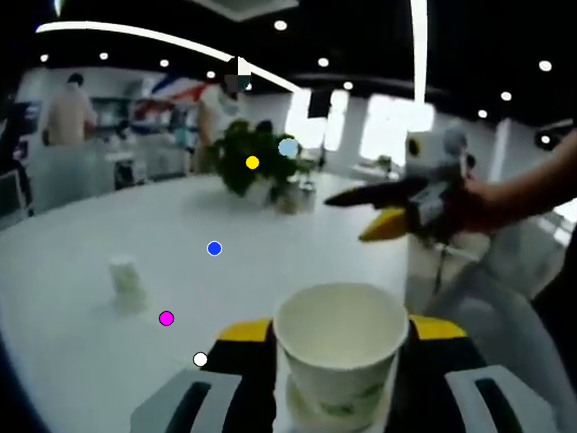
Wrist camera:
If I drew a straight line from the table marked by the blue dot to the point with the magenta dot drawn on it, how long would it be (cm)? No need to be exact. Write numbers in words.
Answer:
twenty-four centimetres
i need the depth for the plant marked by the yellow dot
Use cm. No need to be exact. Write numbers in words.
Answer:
seventy-four centimetres
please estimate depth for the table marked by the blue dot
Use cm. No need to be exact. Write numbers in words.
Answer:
fifty-two centimetres
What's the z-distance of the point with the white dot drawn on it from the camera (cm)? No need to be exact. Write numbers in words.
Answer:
twenty-four centimetres
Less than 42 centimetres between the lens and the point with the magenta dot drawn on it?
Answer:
yes
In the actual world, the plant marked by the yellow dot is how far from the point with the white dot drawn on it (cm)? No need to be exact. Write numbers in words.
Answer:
sixty-one centimetres
